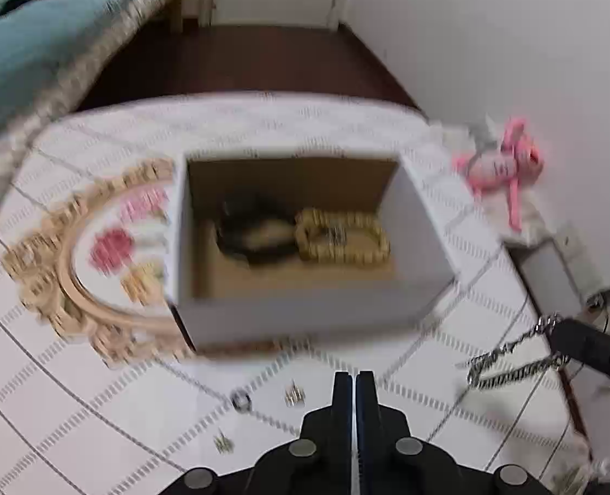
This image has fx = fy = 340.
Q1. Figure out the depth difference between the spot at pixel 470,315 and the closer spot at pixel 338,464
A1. Approx. 198mm.

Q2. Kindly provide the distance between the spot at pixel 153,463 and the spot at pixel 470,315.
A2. Approx. 280mm.

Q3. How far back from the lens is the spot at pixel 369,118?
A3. Approx. 432mm.

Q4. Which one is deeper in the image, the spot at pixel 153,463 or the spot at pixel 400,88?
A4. The spot at pixel 400,88.

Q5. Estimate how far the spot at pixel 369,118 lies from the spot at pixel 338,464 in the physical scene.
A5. Approx. 437mm.

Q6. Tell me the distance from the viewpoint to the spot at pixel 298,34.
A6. Approx. 1827mm.

